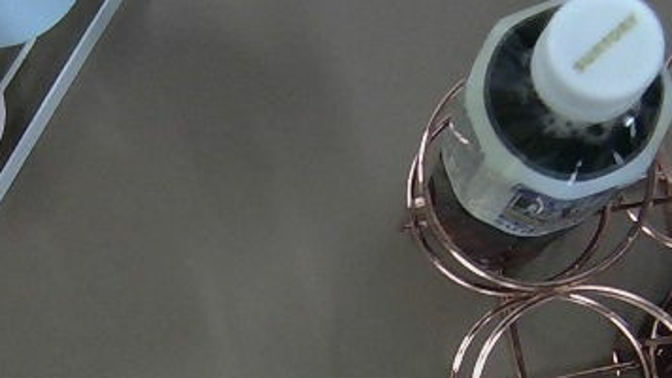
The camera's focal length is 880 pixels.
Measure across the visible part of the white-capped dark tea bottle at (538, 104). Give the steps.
Actual size ≈ 7.5 cm
Opposite edges: (491, 30), (603, 206)
Size in the image = √((603 - 491)² + (206 - 30)²) = 209 px
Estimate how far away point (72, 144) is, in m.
0.490
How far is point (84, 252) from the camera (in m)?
0.489
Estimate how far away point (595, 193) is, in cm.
30.7
